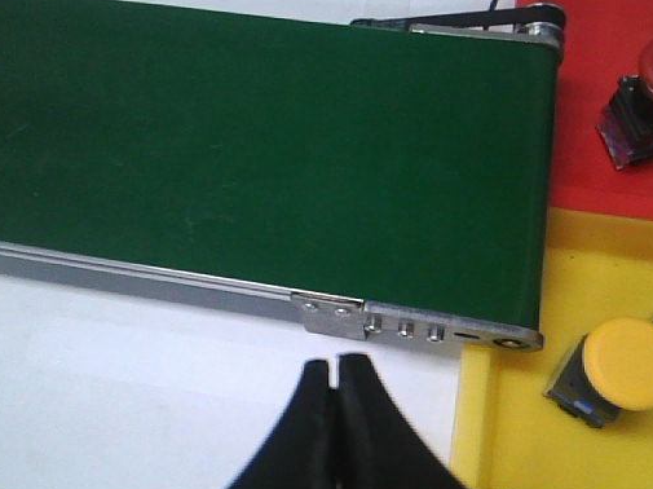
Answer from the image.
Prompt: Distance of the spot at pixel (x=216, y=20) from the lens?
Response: 13.6 inches

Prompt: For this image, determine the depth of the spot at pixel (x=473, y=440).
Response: 11.8 inches

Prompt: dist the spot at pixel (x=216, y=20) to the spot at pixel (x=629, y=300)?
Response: 10.6 inches

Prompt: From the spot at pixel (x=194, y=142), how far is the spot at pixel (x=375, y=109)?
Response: 3.7 inches

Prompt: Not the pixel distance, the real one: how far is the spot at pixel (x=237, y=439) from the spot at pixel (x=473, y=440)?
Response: 4.9 inches

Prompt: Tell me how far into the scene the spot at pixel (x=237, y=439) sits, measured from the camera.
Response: 13.4 inches

